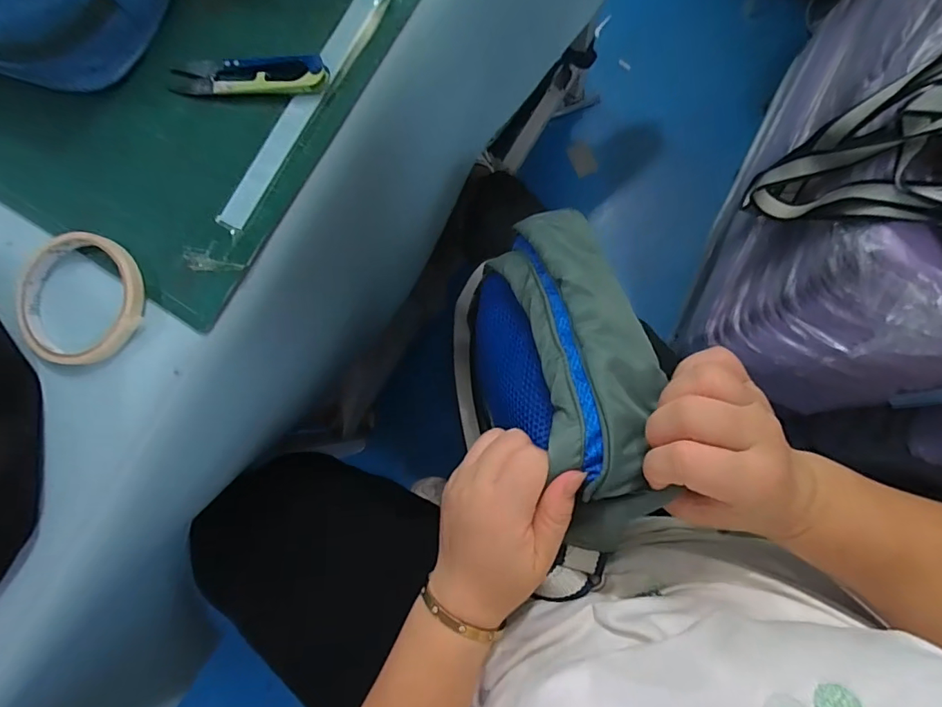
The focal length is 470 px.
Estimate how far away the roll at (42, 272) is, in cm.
31.1
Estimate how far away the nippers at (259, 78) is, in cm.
31.7
